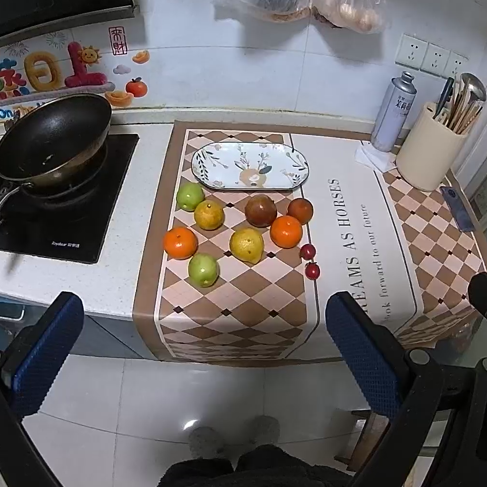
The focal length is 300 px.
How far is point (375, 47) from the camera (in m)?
0.59
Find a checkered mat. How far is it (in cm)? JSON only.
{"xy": [229, 313], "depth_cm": 49.2}
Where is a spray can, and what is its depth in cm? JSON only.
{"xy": [394, 111], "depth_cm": 64.9}
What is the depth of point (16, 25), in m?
0.51
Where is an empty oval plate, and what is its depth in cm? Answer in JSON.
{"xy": [250, 166], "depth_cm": 71.0}
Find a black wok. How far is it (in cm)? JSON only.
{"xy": [52, 142], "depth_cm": 70.4}
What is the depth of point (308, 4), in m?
0.51
